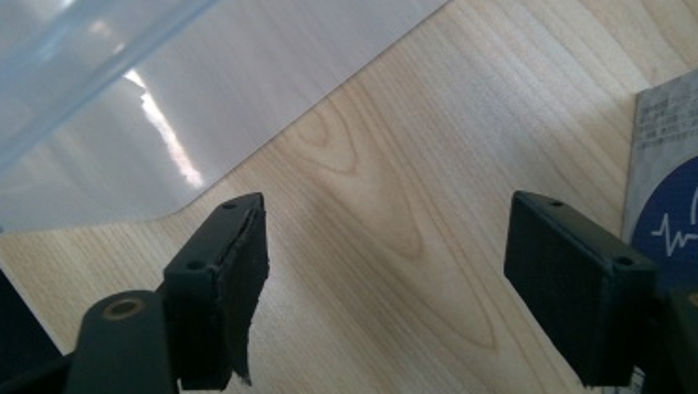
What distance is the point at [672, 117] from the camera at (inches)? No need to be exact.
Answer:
5 inches
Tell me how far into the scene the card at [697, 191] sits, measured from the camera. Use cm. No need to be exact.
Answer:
11 centimetres
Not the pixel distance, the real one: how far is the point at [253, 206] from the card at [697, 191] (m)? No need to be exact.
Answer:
0.11 metres
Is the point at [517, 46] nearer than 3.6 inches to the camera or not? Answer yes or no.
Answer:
No
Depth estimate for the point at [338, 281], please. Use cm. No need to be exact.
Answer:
14 centimetres
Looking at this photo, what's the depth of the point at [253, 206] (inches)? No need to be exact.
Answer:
4 inches
